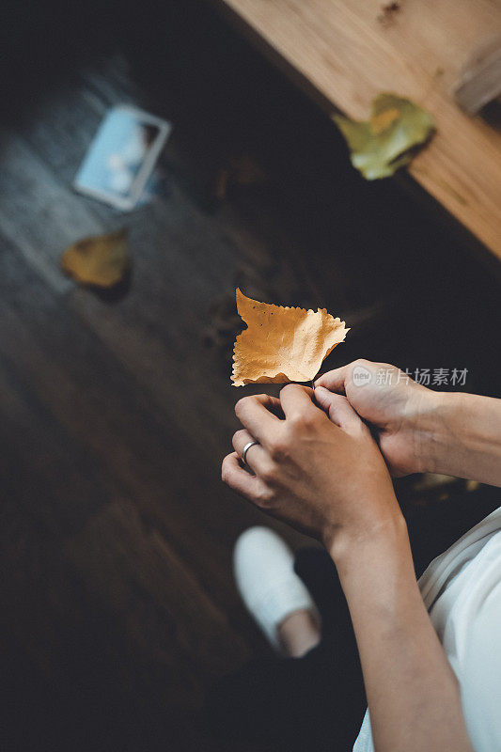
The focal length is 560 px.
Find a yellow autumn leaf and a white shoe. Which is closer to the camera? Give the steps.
Yellow autumn leaf: pixel (282, 342), depth ≈ 46.7 cm
White shoe: pixel (269, 580), depth ≈ 87.4 cm
Depths: 46.7 < 87.4
Closer to the camera: yellow autumn leaf
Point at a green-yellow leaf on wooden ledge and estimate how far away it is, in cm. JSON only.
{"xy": [386, 135], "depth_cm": 61.0}
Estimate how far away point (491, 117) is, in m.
0.60
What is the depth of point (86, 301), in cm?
105.4
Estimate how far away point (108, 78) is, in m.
1.09
